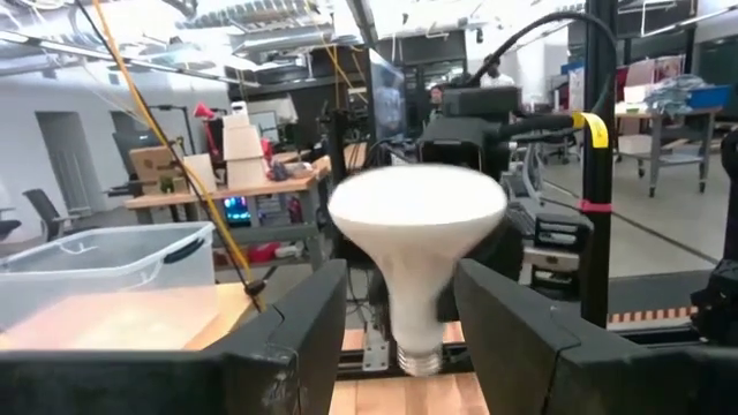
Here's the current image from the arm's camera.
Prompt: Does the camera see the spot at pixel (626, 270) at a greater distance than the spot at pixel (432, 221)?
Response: yes

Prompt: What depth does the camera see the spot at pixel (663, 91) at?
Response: ~425 centimeters

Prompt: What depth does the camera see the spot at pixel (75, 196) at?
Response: ~450 centimeters

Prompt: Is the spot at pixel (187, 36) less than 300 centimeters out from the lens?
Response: no

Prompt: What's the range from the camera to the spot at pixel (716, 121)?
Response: ~420 centimeters

